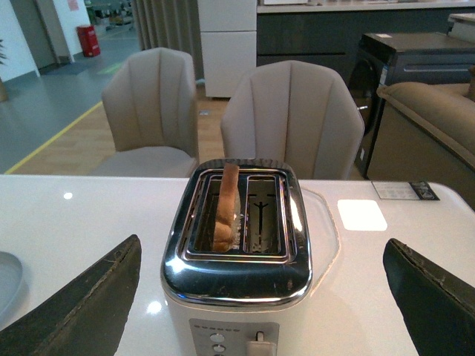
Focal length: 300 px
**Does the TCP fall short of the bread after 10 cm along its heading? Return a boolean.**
true

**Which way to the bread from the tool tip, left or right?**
left

